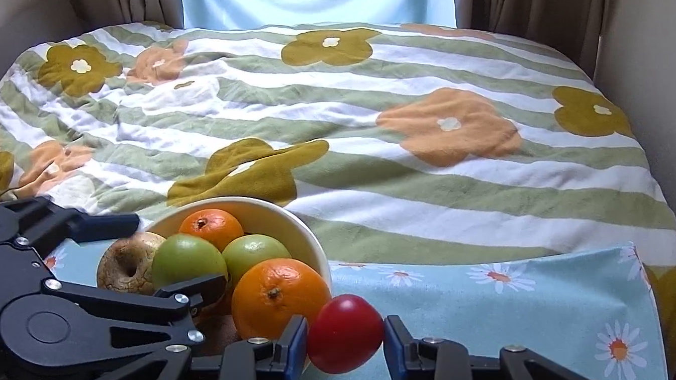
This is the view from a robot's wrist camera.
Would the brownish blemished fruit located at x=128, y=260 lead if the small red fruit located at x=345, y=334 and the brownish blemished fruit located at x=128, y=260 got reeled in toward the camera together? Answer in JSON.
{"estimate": "no"}
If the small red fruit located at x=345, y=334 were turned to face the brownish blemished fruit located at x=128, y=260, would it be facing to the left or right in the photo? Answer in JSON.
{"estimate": "left"}
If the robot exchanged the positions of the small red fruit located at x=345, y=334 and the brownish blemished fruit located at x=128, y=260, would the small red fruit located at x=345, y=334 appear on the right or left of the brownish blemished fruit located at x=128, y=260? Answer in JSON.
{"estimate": "left"}
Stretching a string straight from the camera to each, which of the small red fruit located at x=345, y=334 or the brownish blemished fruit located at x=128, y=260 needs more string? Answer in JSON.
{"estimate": "the brownish blemished fruit"}
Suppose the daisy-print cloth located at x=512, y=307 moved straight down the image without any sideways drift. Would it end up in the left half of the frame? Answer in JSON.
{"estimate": "no"}
